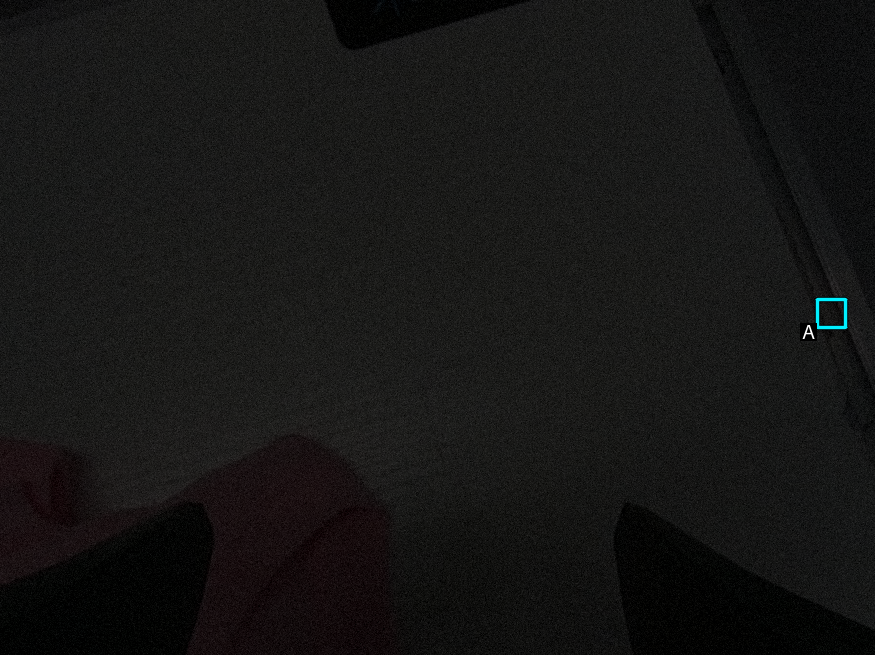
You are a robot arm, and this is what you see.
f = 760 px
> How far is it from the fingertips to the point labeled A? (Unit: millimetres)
172 mm
